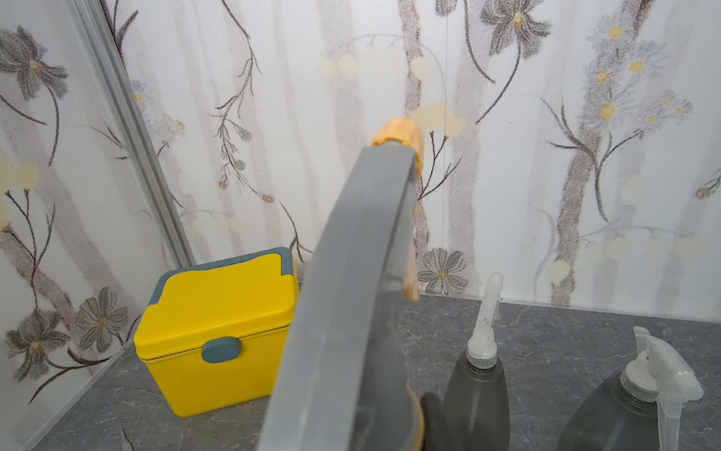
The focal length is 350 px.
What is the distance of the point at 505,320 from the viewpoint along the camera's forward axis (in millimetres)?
617

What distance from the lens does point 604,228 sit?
0.575 m

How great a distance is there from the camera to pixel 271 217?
0.732 meters

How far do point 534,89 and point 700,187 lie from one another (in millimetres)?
271

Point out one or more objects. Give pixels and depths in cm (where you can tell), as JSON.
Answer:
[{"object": "yellow box", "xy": [221, 334], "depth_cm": 46.1}, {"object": "orange spray nozzle", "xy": [399, 134]}]

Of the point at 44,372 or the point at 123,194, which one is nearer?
the point at 44,372

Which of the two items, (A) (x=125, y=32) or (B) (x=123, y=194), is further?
(B) (x=123, y=194)

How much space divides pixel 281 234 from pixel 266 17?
0.378m

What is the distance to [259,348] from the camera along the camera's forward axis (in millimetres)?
484

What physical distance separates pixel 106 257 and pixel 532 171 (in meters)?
0.770

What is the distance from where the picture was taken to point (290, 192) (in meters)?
0.694

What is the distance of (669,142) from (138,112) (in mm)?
894

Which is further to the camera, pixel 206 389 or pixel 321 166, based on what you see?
pixel 321 166

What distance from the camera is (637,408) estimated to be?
336 millimetres

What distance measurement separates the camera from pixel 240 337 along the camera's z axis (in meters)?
0.467

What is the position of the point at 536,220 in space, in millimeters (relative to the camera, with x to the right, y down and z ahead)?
(295, -9, 597)

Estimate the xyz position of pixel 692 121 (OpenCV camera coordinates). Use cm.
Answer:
(45.0, -13.2, 48.4)

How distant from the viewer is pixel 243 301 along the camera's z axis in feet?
1.601
